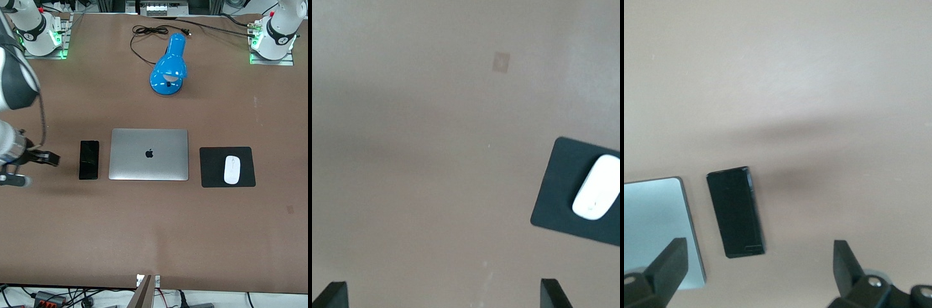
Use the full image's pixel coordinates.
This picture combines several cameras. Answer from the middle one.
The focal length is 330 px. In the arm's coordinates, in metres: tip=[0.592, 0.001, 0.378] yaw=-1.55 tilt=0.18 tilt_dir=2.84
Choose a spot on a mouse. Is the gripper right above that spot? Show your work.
Mouse: pixel (600, 187)
Where the gripper would land: (473, 139)
Error right in the image ≈ 0.205 m
Error up in the image ≈ -0.076 m
Image right, in the arm's axes = (cos(yaw), sin(yaw)) = (cos(-1.55), sin(-1.55)) = (0.021, -1.000)
Image up, in the arm's axes = (-sin(yaw), cos(yaw)) = (1.000, 0.021)
Move = error right · image right + error up · image up = 0.205 · (0.021, -1.000) + (-0.076) · (1.000, 0.021) = (-0.072, -0.207) m
Goal = tip + move = (0.592, 0.001) + (-0.072, -0.207) = (0.520, -0.206) m
Distance to move = √((-0.072)² + (-0.207)²) = 0.219 m
Lined up (within 0.02 m)? 0.219 ≥ 0.02, so no
